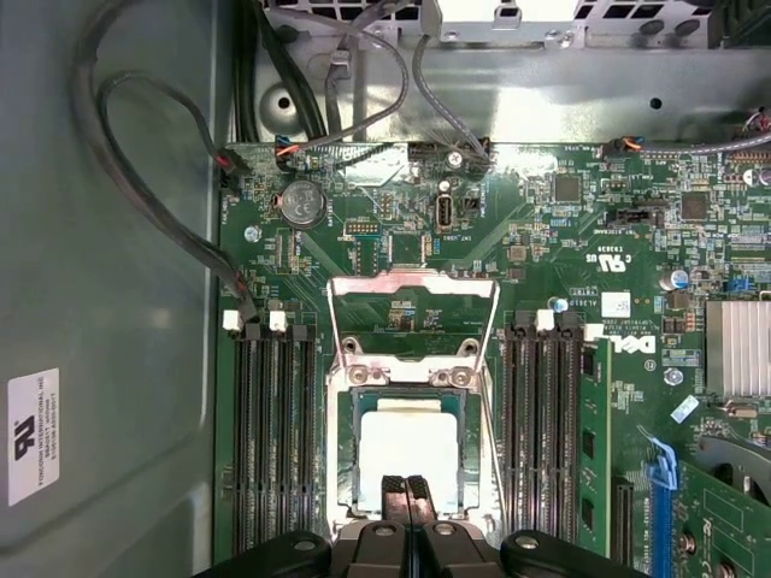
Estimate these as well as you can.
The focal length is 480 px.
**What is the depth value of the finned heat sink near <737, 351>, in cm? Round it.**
around 21 cm

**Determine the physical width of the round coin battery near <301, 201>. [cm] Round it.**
around 2 cm

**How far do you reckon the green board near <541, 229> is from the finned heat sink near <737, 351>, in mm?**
around 99 mm

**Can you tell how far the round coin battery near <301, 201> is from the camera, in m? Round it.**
around 0.22 m

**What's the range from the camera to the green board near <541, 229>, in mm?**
around 220 mm

